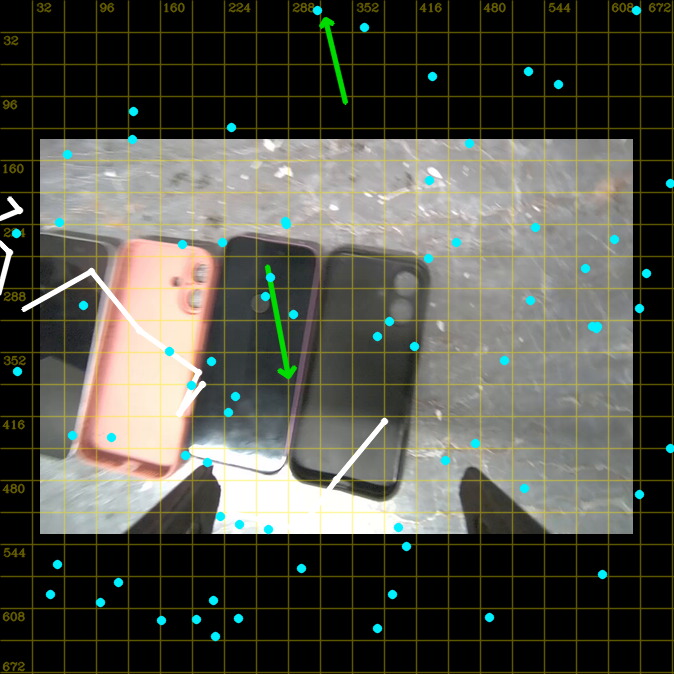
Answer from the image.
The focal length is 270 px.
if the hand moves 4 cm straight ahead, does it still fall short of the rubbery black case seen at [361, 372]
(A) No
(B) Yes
(B) Yes
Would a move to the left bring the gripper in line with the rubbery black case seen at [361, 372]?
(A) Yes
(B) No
(B) No
